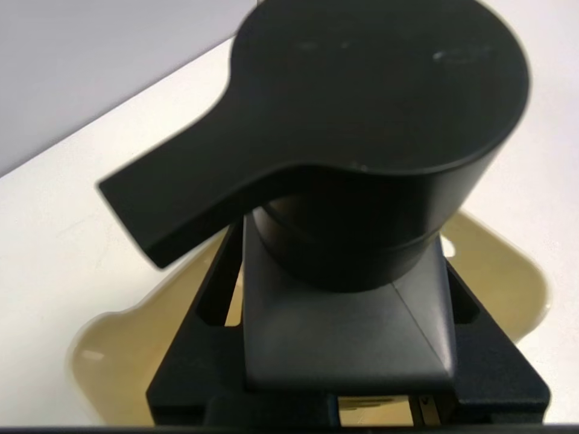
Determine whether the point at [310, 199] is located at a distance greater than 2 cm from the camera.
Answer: Yes.
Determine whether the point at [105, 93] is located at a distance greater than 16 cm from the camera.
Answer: Yes.
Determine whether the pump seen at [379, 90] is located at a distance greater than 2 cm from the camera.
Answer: Yes.
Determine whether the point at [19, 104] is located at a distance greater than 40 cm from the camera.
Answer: No.
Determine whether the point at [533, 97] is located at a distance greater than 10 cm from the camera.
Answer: Yes.
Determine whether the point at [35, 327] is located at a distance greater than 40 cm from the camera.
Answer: No.
